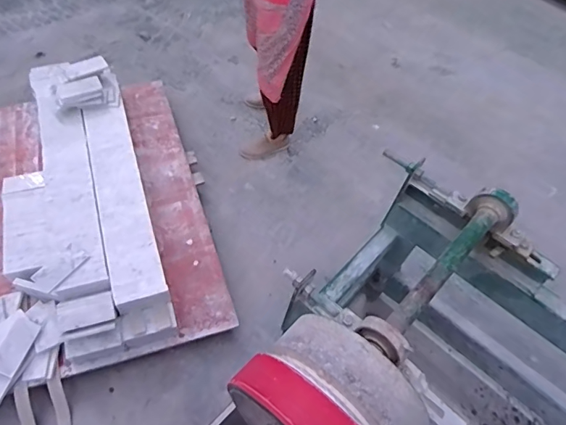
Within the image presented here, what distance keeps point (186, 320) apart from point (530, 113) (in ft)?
6.233

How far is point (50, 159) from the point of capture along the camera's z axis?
1.414m

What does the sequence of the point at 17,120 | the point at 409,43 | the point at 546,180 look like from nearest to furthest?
the point at 17,120 → the point at 546,180 → the point at 409,43

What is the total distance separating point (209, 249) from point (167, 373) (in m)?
0.419

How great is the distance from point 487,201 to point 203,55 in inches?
66.64

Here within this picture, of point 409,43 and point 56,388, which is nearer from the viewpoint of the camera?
point 56,388

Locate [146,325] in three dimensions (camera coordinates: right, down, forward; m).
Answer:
(-0.393, 0.324, 1.197)

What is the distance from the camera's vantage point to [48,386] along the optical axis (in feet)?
3.793

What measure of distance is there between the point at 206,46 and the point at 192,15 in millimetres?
299

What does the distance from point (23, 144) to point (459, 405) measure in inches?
71.38

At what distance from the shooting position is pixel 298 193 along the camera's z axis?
177.7 cm

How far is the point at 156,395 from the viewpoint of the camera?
1252 millimetres

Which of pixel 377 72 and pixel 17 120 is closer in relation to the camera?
pixel 17 120

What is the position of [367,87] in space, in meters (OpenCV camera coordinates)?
(0.405, -0.614, 2.168)

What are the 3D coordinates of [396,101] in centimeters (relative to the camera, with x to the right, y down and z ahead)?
(53.2, -53.2, 212.4)

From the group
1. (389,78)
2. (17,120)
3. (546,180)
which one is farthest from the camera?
(389,78)

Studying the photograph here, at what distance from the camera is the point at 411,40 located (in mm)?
2468

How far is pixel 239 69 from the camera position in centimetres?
215.1

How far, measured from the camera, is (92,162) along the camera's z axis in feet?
4.637

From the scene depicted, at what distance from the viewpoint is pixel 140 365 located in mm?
1285

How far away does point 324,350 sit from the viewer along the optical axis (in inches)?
25.74

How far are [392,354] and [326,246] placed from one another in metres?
0.864
